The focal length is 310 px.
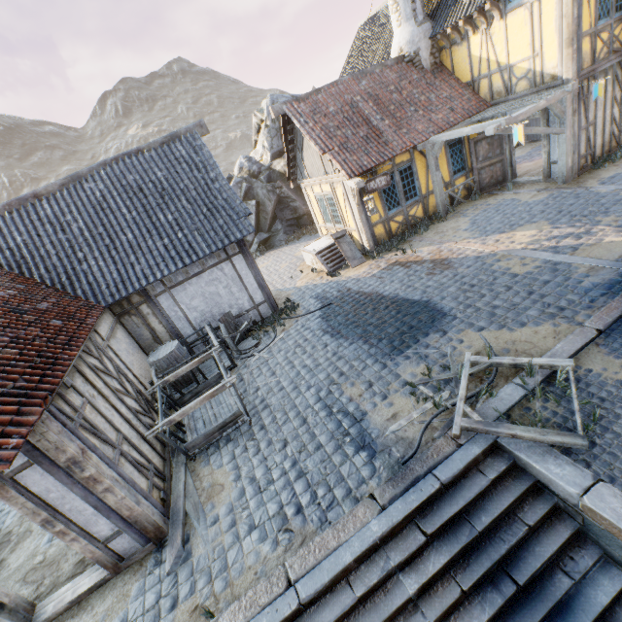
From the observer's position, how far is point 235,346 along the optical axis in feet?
29.6

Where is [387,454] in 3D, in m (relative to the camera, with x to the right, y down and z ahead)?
(1.19, 2.24, 4.85)

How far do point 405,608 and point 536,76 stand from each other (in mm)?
14062

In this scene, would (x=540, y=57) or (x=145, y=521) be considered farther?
(x=540, y=57)

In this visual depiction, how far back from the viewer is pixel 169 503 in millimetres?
5559

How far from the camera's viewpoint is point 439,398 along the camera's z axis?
16.8 feet

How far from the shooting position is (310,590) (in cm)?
374

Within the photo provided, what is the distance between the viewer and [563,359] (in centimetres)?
485

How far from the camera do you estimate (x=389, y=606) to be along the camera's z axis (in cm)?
364

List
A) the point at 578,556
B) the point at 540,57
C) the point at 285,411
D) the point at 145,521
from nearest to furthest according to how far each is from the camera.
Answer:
the point at 578,556, the point at 145,521, the point at 285,411, the point at 540,57

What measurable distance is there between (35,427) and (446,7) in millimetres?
16726

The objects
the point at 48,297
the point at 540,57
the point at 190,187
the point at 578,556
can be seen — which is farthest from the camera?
the point at 540,57

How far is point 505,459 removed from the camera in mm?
4301

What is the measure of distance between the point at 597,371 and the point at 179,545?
6.91 m

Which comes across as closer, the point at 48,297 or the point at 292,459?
the point at 292,459

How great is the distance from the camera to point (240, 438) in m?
6.35

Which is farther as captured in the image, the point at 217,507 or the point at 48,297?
the point at 48,297

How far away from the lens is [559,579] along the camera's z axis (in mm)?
3695

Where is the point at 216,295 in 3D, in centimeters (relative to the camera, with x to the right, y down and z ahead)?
(-292, -46, 959)

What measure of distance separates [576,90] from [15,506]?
629 inches

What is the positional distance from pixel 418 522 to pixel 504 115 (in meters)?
13.5

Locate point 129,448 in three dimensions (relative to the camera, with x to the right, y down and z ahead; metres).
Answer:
(-3.18, 2.41, 5.45)

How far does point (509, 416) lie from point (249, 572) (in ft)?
14.1
